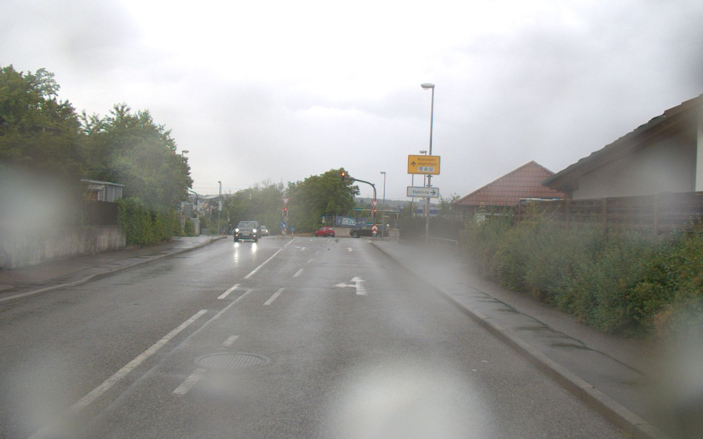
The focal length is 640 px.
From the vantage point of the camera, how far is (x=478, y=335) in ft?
27.9

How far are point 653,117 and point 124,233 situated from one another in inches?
761

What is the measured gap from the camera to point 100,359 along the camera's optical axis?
6.82 m

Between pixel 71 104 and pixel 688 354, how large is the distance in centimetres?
6002

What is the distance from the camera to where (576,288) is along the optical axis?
31.7 feet

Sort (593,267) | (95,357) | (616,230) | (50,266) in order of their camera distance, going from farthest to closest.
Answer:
(50,266) → (616,230) → (593,267) → (95,357)

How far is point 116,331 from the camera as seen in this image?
329 inches

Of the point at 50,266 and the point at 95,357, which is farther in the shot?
the point at 50,266

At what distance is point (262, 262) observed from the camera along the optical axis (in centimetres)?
2235

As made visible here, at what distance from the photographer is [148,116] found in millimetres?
52865

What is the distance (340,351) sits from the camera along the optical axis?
745cm

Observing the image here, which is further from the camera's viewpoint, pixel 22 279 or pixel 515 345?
pixel 22 279

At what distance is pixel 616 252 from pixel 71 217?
51.8 ft

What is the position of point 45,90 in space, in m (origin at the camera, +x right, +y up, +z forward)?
(-21.55, 8.67, 45.31)

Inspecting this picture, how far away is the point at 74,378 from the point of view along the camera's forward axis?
593 cm

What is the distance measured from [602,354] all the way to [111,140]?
142 ft

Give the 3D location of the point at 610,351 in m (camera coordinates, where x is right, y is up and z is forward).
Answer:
(2.83, -1.38, 7.00)

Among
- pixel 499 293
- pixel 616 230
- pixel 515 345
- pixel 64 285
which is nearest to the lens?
pixel 515 345

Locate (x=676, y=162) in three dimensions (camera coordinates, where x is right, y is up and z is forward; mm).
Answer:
(7492, 1256, 14714)

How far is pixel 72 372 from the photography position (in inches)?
248

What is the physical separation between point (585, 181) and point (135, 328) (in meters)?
11.4

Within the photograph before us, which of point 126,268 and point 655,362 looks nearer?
point 655,362

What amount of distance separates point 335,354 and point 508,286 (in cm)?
741
